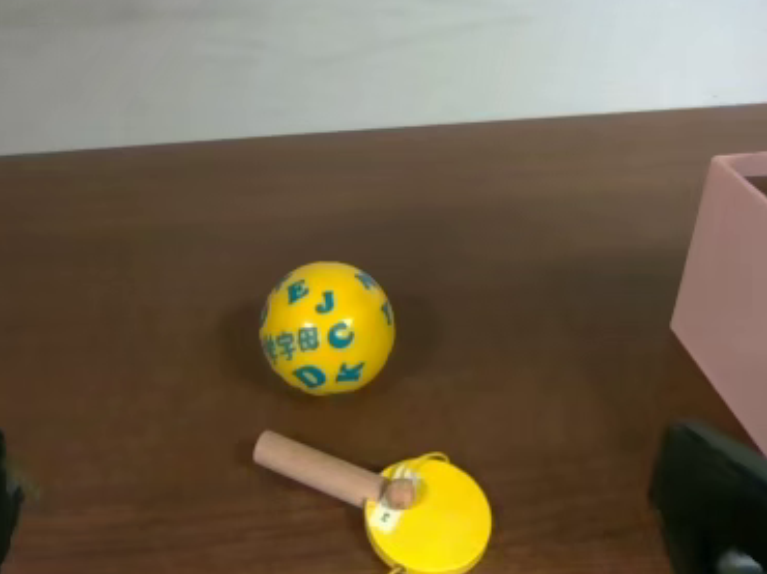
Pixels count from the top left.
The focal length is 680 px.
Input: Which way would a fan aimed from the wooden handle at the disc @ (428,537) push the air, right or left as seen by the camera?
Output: Right.
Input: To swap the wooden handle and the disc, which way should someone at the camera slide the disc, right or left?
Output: Left.
